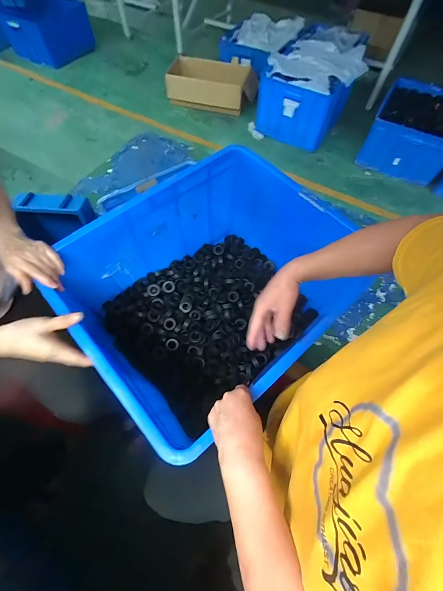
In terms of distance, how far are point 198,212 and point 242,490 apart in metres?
0.711

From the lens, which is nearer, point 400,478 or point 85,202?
point 400,478

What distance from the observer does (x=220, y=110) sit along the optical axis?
2250mm

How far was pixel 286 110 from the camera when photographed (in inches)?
81.75

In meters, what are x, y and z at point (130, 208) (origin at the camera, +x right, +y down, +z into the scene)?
(-0.204, -0.196, 0.585)

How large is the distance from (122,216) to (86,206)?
0.602 metres

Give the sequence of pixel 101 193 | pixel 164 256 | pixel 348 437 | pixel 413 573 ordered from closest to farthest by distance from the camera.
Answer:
pixel 413 573, pixel 348 437, pixel 164 256, pixel 101 193

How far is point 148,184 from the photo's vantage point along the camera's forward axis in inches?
46.14

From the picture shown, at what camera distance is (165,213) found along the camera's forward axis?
706 mm

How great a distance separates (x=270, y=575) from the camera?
0.256 m

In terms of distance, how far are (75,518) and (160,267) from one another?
2.788 feet

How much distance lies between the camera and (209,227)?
904 millimetres

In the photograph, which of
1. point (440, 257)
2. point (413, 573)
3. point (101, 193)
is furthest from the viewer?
point (101, 193)

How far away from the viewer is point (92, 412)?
59.2 centimetres

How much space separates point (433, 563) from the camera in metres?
0.154

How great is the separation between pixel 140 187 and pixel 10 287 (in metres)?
0.754

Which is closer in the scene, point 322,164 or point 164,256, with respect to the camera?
point 164,256

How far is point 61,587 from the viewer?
695 mm

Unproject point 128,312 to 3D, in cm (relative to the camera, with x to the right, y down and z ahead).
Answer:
(-25.9, 4.8, 72.4)

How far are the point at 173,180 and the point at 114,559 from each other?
3.649ft

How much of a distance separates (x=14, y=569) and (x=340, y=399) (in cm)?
98.0

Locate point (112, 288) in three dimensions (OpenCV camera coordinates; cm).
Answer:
(-31.5, -2.2, 75.5)

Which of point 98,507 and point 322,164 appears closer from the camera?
point 98,507
